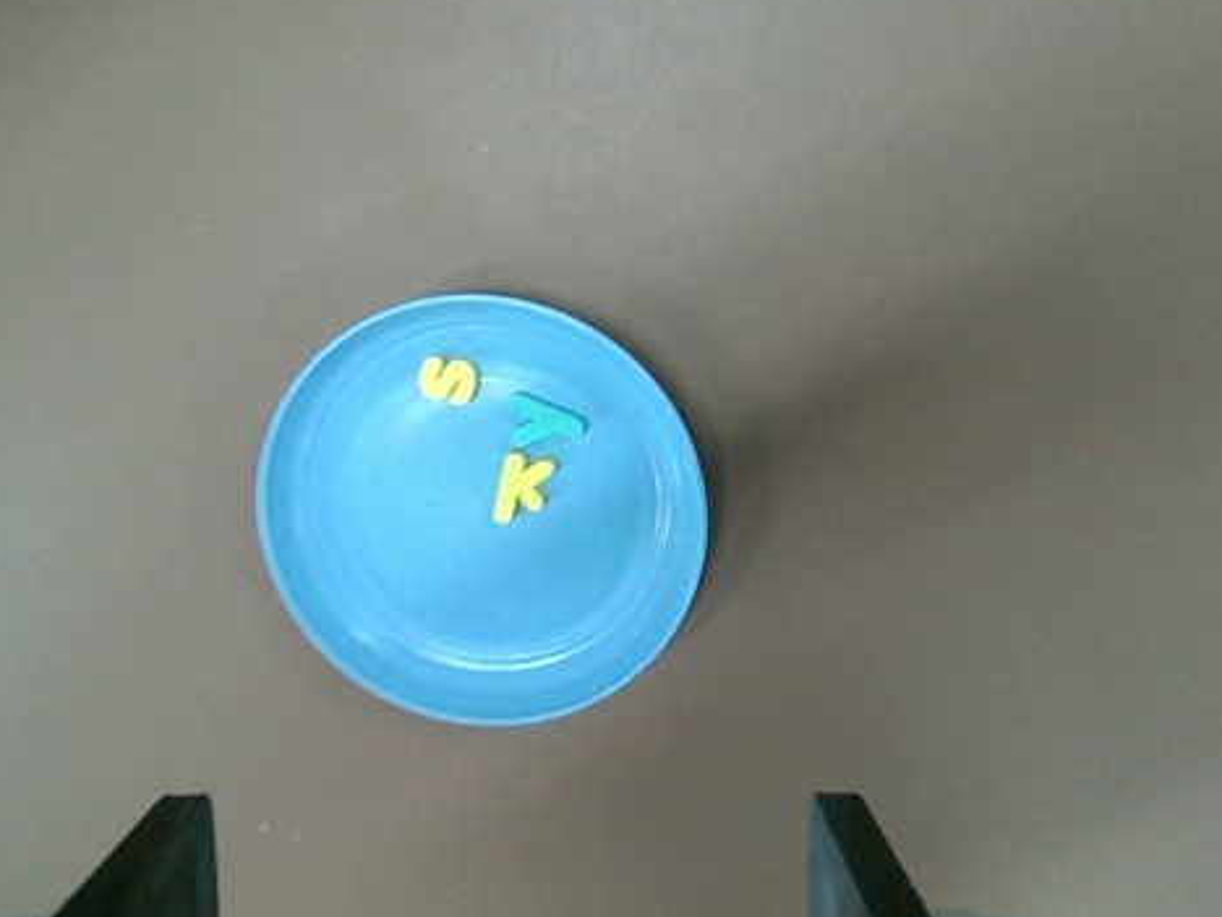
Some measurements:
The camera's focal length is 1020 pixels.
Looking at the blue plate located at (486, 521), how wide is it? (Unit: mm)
It measures about 197 mm.
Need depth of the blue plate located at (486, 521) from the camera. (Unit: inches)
Maybe 18.0 in.
